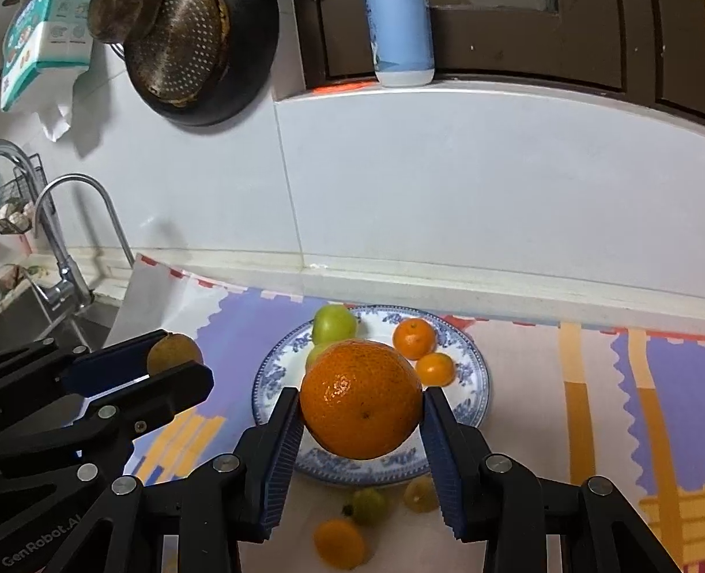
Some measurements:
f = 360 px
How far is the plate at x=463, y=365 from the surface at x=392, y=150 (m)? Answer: Close to 0.217 m.
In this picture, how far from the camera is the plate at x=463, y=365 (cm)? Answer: About 31.9 cm.
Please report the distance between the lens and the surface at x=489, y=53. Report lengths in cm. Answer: About 29.1 cm from the camera.
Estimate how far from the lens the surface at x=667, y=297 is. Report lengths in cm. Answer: It's about 28.6 cm away.
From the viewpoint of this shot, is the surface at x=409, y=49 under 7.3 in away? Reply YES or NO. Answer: NO
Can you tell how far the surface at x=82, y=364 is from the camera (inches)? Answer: Looks like 4.6 in.
